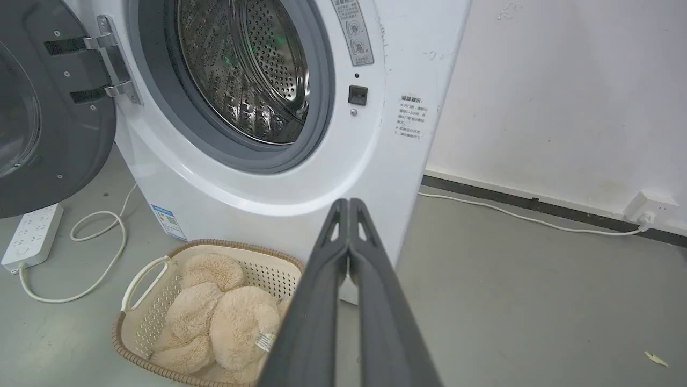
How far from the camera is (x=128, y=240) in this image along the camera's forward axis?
2.414 ft

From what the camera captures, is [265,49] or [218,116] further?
[218,116]

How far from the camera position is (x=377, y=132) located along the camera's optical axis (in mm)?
323

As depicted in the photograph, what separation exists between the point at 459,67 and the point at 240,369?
853 millimetres

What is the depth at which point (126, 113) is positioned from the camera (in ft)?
1.55

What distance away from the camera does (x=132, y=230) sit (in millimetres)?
764

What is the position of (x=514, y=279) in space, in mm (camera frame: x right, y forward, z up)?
(458, 675, -233)

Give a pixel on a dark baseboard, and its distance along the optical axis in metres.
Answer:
[482,190], 0.880 metres

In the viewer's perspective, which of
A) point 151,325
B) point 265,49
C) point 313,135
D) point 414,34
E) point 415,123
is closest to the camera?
point 414,34

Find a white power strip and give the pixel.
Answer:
(31, 236)

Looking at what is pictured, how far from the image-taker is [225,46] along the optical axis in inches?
17.43

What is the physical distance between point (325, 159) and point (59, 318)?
28.10 inches

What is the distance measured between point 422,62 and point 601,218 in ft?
3.04

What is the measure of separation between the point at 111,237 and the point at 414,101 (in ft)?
2.97

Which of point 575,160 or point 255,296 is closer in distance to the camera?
point 255,296

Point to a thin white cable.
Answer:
(514, 215)

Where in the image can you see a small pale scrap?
(656, 359)

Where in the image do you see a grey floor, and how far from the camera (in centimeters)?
(536, 312), 60.6 centimeters

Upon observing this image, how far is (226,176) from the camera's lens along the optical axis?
50.0 cm

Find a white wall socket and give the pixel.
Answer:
(647, 207)

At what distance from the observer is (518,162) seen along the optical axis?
793mm

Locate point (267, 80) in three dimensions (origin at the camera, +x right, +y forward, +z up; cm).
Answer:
(-12.7, 45.4, 19.0)

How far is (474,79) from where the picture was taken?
710 millimetres
